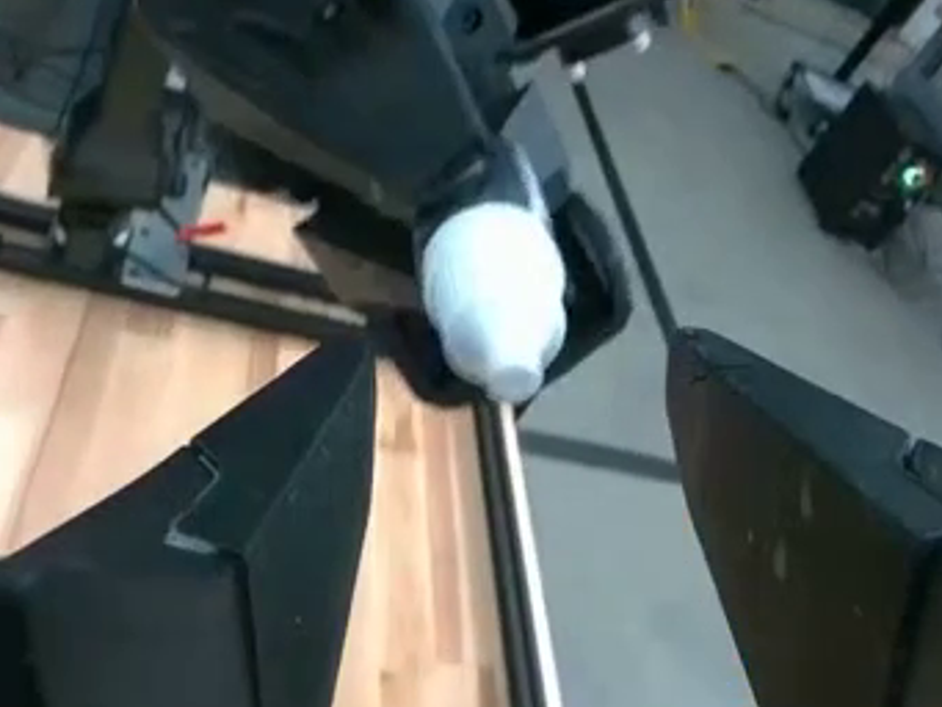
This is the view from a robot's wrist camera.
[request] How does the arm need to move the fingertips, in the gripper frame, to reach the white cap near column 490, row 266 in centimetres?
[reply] Roughly 0.6 cm left, 1.3 cm up and 0.3 cm forward.
